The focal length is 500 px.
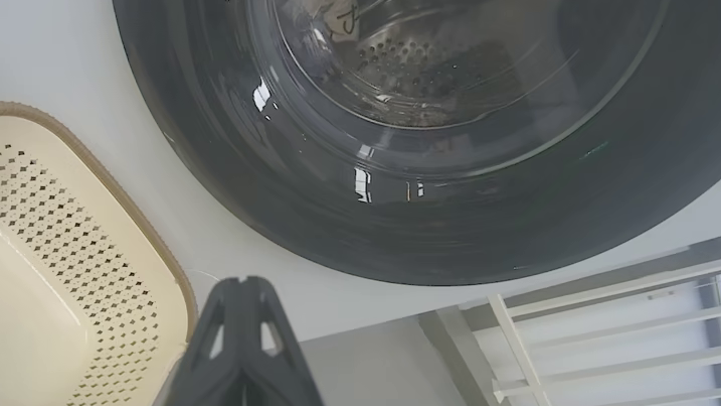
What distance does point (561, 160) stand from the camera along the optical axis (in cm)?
42.0

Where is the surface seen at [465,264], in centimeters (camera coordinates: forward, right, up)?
(46.0, 8.9, -5.4)

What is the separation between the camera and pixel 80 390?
44.4 cm

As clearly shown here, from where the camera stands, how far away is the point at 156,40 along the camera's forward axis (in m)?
0.351

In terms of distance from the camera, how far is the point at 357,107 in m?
0.446

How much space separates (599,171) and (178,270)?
0.372m

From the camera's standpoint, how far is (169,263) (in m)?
0.462

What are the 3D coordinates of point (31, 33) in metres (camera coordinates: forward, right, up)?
(0.380, -0.282, 0.148)

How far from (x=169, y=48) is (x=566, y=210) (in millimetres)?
337

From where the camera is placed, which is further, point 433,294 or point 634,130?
point 433,294

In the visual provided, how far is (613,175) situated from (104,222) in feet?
1.424

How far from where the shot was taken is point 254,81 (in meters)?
0.407

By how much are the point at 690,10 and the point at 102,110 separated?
1.471 feet

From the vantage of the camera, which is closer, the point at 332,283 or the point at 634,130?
the point at 634,130

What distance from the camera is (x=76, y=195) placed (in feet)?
1.394

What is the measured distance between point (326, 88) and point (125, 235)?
0.237 meters

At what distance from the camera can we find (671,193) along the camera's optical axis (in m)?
0.397

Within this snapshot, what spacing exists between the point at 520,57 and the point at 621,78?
69 mm

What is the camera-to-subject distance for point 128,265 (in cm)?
46.1

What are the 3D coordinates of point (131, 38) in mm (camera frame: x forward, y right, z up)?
(345, -170, 124)

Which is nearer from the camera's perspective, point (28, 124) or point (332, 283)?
point (28, 124)
